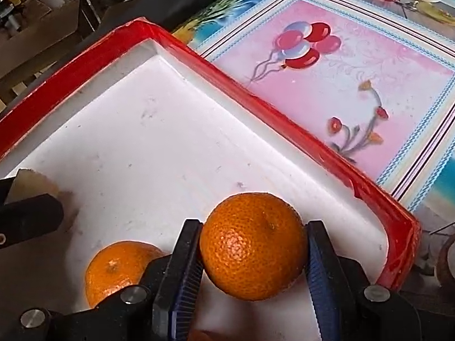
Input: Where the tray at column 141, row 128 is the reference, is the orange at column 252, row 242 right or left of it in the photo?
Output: Right.
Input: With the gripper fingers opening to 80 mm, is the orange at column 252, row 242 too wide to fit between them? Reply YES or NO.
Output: NO.
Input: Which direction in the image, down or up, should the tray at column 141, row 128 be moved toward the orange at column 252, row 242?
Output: Down.
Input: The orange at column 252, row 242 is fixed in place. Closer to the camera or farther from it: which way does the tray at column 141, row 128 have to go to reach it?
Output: Closer.
